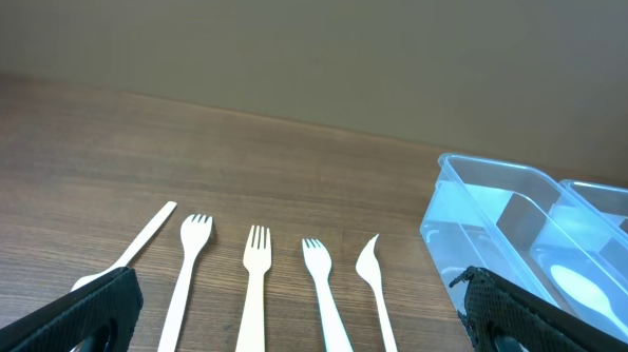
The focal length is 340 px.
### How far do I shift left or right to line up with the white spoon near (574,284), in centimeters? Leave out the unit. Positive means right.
27.8

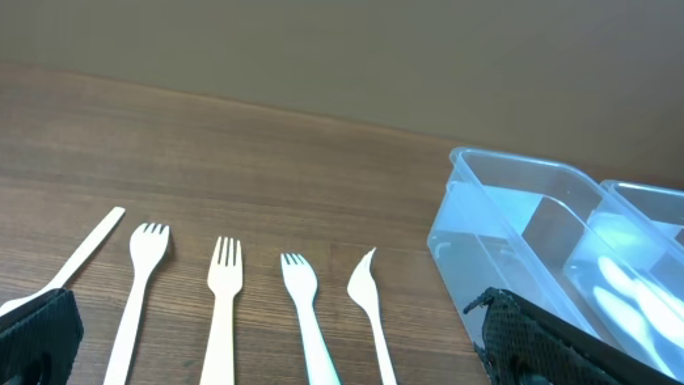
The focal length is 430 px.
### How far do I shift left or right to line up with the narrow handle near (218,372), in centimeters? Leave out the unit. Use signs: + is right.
-3.9

